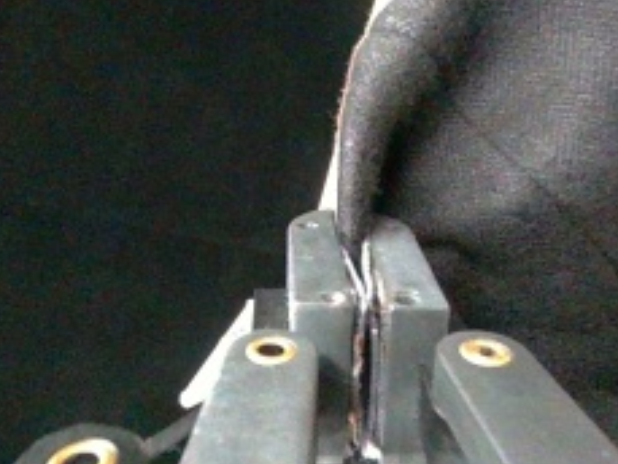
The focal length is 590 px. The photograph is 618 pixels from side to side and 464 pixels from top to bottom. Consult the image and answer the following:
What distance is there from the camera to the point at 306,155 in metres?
1.337

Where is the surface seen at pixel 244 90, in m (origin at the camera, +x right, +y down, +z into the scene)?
(-0.136, -0.297, 1.221)

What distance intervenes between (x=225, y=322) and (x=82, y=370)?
32.8cm

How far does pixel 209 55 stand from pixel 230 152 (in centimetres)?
20.5

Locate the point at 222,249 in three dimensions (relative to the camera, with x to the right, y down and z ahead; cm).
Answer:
(-19.3, 3.9, 131.1)

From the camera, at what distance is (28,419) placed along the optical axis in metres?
1.224

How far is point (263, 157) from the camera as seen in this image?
1.288 m

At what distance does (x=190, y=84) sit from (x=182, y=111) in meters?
0.056

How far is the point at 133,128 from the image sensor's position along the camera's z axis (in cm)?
113.9

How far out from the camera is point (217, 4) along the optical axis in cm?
114.0

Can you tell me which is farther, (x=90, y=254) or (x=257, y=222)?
(x=257, y=222)

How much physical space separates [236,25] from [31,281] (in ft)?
2.139

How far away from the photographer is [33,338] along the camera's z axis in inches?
46.22

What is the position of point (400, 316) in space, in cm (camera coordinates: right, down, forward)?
(1.3, 1.2, 8.1)

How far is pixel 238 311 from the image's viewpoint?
4.533 ft

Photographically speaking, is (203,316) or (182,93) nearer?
(182,93)

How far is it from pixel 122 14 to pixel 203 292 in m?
0.607

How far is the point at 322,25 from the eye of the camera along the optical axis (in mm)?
1257

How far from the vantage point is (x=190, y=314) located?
1.323 metres

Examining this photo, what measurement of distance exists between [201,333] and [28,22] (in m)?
0.735

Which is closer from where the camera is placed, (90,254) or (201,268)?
(90,254)
